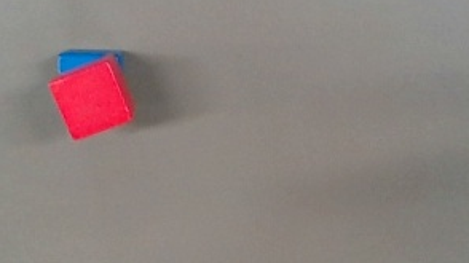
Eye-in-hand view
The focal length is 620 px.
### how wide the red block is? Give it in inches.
2.1

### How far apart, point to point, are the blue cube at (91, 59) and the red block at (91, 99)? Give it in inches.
2.3

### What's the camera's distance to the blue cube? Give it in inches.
19.8

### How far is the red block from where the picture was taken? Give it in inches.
18.0

